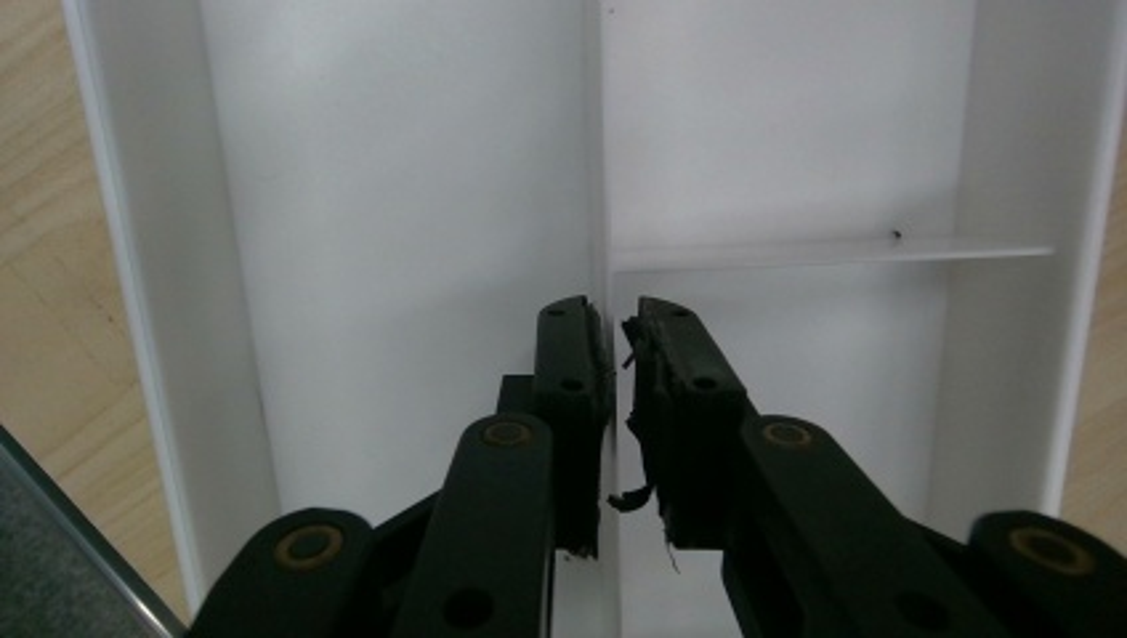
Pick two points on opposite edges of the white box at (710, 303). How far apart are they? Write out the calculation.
Actual span ≈ 15.7 cm
Opposite edges: (128, 303), (1091, 303)
Span in the image = 1091 − 128 = 963 px
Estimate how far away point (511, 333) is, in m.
0.123
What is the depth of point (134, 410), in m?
0.126
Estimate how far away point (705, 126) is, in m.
0.114
